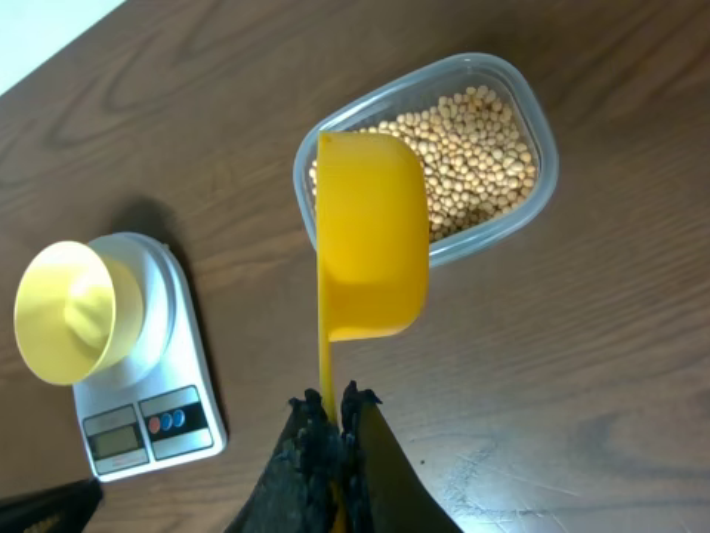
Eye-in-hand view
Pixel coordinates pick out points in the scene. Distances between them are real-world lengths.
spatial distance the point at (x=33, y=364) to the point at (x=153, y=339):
10 centimeters
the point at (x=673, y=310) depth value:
31 centimeters
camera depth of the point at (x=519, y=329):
34 centimeters
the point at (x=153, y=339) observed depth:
40 centimeters
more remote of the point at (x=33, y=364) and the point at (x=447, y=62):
the point at (x=33, y=364)
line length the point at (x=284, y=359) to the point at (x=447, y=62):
25 centimeters
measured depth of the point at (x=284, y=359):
40 centimeters
